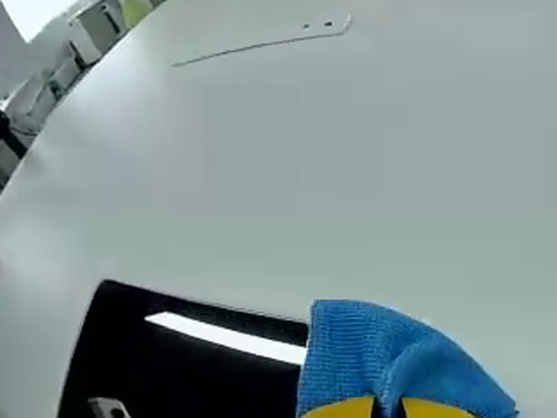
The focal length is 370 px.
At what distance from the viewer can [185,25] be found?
70.2 centimetres

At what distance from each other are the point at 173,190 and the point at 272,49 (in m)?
0.23

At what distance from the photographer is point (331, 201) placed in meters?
0.26

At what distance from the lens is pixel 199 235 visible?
29.4 centimetres

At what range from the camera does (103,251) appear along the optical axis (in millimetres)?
342

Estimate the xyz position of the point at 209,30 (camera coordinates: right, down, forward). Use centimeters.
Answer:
(-13.9, -32.0, 60.4)

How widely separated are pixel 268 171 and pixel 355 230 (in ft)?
0.33

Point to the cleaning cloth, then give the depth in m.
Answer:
(392, 366), 0.102 m

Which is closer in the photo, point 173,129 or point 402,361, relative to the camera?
point 402,361

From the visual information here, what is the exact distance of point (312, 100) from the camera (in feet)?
1.13

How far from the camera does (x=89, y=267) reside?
0.34m

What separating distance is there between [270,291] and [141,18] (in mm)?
4139

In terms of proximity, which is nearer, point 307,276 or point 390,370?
point 390,370

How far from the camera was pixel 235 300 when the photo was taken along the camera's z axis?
0.24 meters

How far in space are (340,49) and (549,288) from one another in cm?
33.3

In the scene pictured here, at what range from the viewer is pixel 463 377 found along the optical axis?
0.318 ft

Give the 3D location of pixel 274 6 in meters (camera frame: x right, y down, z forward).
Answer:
(-0.026, -0.348, 0.566)

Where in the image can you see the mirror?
[183, 389]

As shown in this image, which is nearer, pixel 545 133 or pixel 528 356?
pixel 528 356
